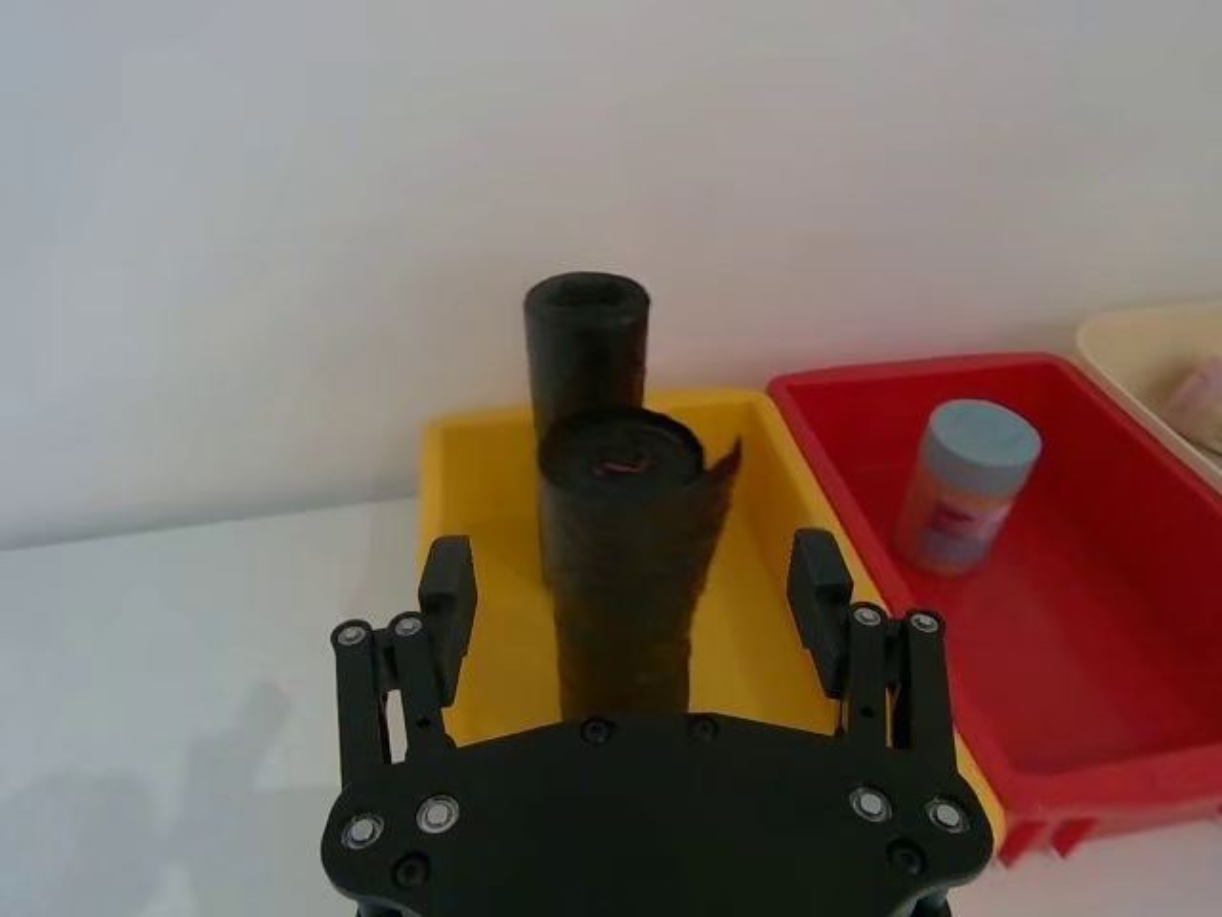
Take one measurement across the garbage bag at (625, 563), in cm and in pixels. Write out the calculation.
True size ≈ 4.9 cm
Edge pixels: (545, 563), (709, 563)
Apparent size = 709 - 545 = 164 px
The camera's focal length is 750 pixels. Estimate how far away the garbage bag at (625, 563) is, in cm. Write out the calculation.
Depth = focal length · true size / apparent size = 750 · 4.9 / 164 = 22.4 cm
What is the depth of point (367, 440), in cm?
42.7
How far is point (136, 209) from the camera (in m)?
0.322
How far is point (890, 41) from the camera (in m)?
0.348
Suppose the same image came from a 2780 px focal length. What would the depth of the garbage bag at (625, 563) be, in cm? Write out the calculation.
Depth = focal length · true size / apparent size = 2780 · 4.9 / 164 = 83.1 cm
